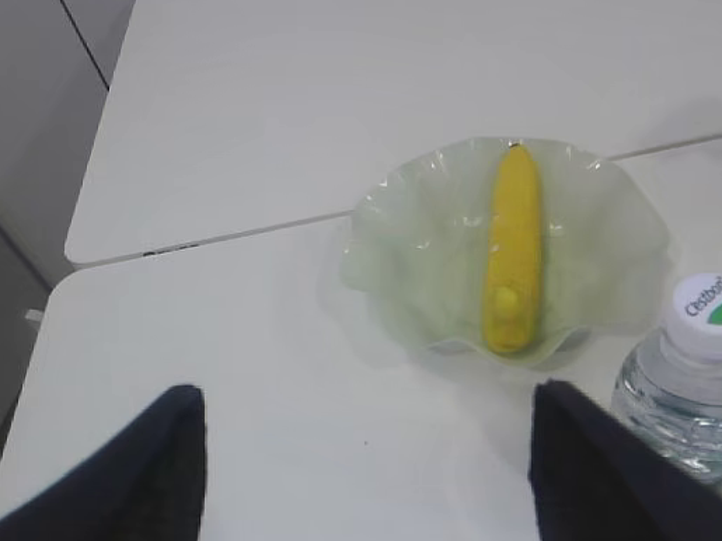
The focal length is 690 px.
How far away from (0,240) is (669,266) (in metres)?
1.275

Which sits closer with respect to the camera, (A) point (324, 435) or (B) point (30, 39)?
(A) point (324, 435)

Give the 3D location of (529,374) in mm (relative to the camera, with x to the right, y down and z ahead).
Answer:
(111, 69, 461)

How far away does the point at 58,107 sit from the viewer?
1.159m

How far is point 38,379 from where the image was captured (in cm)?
53.7

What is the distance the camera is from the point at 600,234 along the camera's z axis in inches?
19.71

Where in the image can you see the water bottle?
(696,386)

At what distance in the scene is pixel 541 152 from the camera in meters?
0.530

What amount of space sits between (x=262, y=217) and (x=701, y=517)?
55.9 centimetres

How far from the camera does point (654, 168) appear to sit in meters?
0.568

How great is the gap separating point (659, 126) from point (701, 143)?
39 millimetres

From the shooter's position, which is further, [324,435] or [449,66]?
[449,66]

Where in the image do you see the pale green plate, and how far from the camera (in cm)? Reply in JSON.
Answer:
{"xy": [397, 261], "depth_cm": 52.3}

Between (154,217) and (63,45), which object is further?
(63,45)

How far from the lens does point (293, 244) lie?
1.921 feet

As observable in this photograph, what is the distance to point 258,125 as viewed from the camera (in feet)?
2.351

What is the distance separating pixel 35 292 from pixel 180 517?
1523 millimetres

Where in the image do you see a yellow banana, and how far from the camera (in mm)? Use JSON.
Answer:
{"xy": [515, 252], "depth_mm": 478}

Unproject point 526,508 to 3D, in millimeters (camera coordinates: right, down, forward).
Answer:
(95, 136, 402)

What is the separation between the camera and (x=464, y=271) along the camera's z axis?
529mm
